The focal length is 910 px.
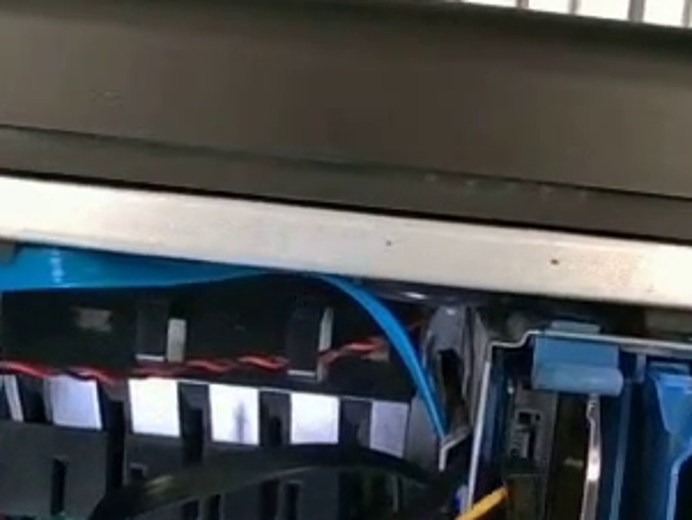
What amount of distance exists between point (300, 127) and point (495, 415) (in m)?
0.067

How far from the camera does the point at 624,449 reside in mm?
205

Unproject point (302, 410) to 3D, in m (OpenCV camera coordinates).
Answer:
(-0.011, 0.038, 0.231)

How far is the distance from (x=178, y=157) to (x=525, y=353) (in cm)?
7.4

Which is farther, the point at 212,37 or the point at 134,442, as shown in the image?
the point at 134,442

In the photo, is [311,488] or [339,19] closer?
[339,19]

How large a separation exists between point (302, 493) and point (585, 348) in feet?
0.332

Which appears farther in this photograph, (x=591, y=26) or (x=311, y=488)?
(x=311, y=488)

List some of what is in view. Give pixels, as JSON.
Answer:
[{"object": "blue cable", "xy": [67, 272]}]

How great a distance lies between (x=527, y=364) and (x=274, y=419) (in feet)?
0.277

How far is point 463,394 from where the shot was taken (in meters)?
0.229

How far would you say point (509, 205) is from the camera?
153 millimetres

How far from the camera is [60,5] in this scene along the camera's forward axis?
0.528ft

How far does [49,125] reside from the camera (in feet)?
0.524

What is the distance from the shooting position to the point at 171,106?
15.8 cm

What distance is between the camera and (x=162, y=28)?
0.158 meters

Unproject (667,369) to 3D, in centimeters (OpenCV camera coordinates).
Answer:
(7.0, 2.3, 18.8)

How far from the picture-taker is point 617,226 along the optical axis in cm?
15.2
